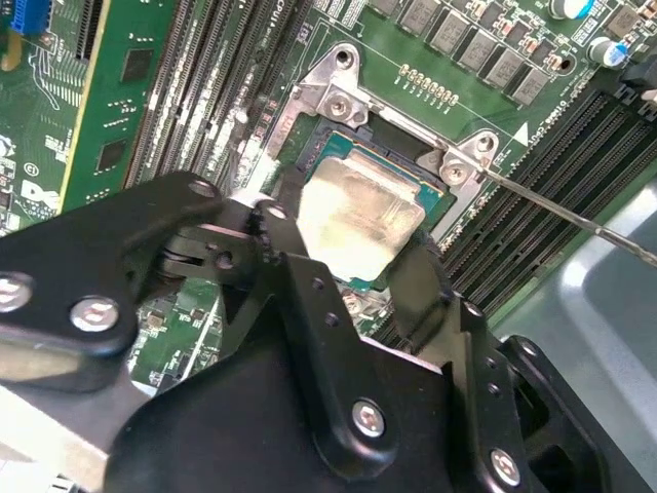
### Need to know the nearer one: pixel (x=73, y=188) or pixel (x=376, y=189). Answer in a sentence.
Of pixel (x=73, y=188) and pixel (x=376, y=189), the camera is closer to pixel (x=73, y=188).

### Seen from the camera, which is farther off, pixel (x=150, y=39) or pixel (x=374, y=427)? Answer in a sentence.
For pixel (x=150, y=39) versus pixel (x=374, y=427), the deeper object is pixel (x=150, y=39).

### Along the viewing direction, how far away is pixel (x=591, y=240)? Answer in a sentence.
In camera coordinates, pixel (x=591, y=240) has a depth of 161 mm.

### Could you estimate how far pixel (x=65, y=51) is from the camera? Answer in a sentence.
The image puts pixel (x=65, y=51) at a depth of 126 mm.

